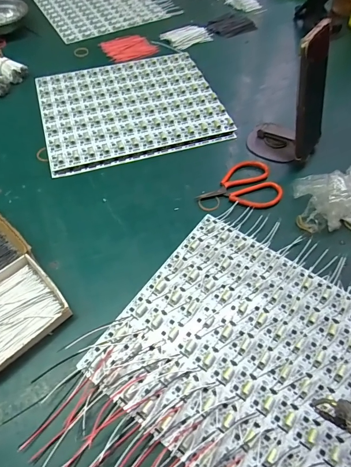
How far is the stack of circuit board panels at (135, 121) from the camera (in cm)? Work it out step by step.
Endpoints: (42, 129), (217, 97)
Real span: about 30.5 cm
Apparent span = sqrt((217 - 42)^2 + (129 - 97)^2) = 178 px
Focal length: about 340 px
Distance = focal length * real span / apparent span = 340 * 30.5 / 178 = 58.3 cm
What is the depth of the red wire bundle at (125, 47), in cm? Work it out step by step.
Endpoints: (106, 55), (156, 46)
Real span: about 10.6 cm
Apparent span = sqrt((156 - 106)^2 + (55 - 46)^2) = 51 px
Distance = focal length * real span / apparent span = 340 * 10.6 / 51 = 70.7 cm
